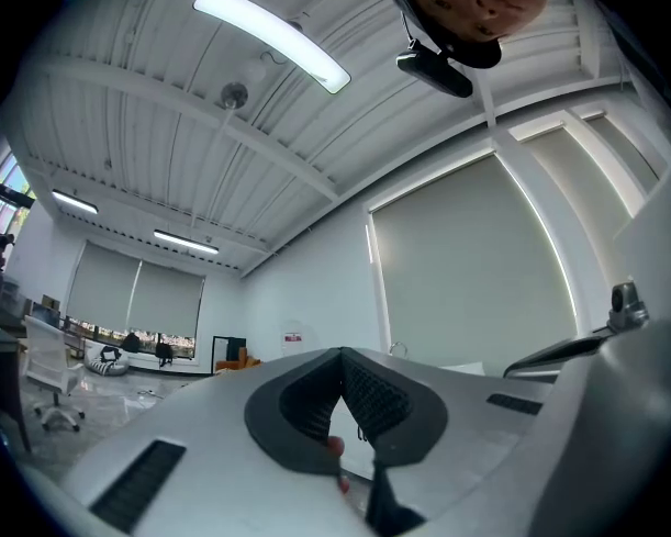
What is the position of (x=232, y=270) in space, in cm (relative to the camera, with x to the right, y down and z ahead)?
(-298.3, 6.1, 435.8)

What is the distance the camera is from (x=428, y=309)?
1271 mm

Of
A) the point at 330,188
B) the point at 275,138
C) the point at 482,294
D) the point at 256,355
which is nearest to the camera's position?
the point at 482,294

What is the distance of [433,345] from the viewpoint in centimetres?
116.4

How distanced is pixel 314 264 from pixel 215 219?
1858mm

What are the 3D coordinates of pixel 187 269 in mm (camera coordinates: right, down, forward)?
(-3848, 24, 3480)

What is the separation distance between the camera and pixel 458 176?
1275 millimetres

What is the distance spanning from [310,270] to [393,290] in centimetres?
119.4

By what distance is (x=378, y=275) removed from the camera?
162.7cm

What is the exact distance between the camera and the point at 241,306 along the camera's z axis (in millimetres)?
4228

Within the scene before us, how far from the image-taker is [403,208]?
1661 millimetres

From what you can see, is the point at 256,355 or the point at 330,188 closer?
the point at 330,188

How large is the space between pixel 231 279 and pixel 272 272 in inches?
80.85

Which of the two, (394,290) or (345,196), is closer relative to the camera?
(394,290)

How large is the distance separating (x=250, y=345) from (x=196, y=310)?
1793 mm

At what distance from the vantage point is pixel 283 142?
141.2 centimetres

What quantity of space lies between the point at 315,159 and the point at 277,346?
271.2cm

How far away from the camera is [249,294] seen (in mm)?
3926

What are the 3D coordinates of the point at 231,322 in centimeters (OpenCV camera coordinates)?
(-281.0, 144.4, 393.0)

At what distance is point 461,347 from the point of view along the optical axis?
3.303 ft

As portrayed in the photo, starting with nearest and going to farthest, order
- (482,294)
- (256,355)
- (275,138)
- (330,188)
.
1. (482,294)
2. (275,138)
3. (330,188)
4. (256,355)

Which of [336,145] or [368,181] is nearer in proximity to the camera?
[336,145]

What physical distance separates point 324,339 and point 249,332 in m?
2.58
